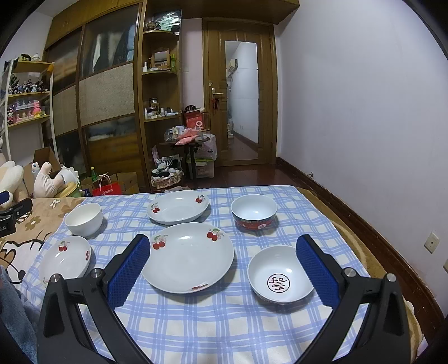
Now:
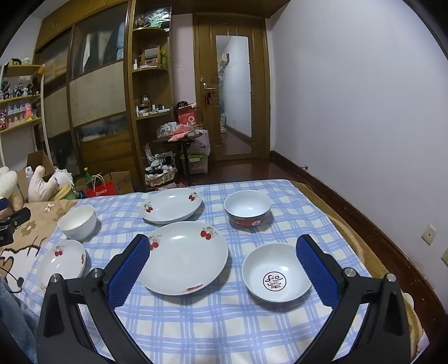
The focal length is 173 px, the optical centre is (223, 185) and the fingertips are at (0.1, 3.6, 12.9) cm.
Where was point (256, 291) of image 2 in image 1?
[261, 292]
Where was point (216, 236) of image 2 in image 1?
[222, 238]
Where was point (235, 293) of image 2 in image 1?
[239, 294]
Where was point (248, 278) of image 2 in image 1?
[253, 279]
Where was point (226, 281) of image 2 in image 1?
[231, 281]
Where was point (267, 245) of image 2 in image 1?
[272, 247]
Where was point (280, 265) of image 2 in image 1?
[284, 267]
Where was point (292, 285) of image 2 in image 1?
[296, 287]
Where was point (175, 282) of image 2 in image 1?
[180, 281]
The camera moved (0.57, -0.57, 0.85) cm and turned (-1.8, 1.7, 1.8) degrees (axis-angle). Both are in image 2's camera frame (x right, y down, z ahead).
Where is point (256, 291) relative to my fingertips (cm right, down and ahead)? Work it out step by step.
In image 1: (261, 292)
Lens distortion: too large to triangulate
Estimated depth ≈ 24.0 cm
Right of the camera ≈ 5.4 cm
Down from the camera ≈ 17.1 cm
From the fingertips = (right, down, depth) - fingertips = (5.4, 17.1, 24.0) - (0.1, 3.6, 12.9) = (5.3, 13.5, 11.1) cm
Is that point where the fingertips would close? no
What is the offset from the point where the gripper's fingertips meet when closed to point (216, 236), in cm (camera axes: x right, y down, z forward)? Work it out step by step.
In image 1: (222, 238)
Lens distortion: small
Corrected for the turn = (222, 238) rotated by (1.8, -1.7, -1.8) degrees = (218, 232)
Parallax in y = 232 - 236 = -4 px, too small to triangulate
Estimated depth ≈ 34.1 cm
Right of the camera ≈ -1.5 cm
Down from the camera ≈ 10.3 cm
From the fingertips = (right, down, depth) - fingertips = (-1.5, 10.3, 34.1) - (0.1, 3.6, 12.9) = (-1.6, 6.7, 21.2) cm
Is that point where the fingertips would close? no
